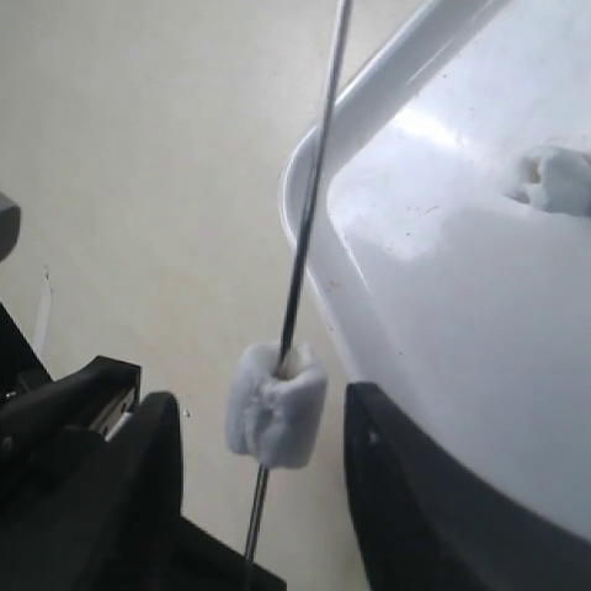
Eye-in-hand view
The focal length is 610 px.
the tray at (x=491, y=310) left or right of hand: Right
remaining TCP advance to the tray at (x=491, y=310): 3.0 inches
